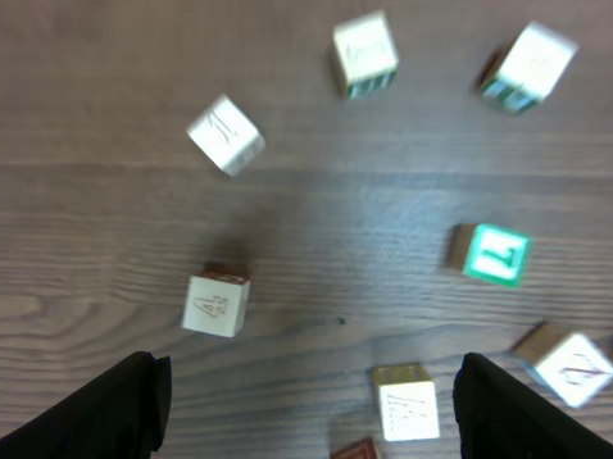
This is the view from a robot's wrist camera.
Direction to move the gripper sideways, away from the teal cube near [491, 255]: left.
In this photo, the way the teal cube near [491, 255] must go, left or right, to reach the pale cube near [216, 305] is left.
